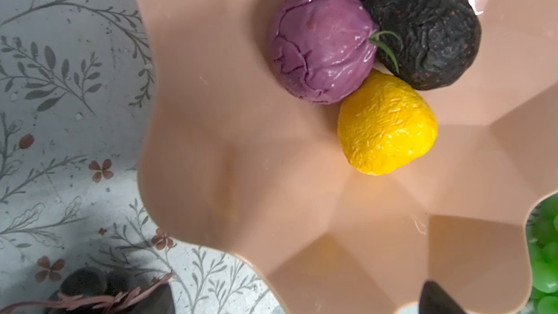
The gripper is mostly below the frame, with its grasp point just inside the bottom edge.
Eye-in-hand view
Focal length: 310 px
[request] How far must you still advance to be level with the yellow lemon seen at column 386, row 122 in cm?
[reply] 7.6cm
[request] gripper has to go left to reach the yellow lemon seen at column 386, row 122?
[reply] No
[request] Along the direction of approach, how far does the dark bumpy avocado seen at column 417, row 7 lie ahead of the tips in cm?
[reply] 9.9cm
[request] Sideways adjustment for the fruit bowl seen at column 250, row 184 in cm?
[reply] 2.1cm to the left
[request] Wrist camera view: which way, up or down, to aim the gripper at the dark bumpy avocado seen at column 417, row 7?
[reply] Up
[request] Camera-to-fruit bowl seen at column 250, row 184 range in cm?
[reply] 15.8cm
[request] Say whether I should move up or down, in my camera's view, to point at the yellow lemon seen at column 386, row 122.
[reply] Up
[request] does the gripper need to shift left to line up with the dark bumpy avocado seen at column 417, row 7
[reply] No
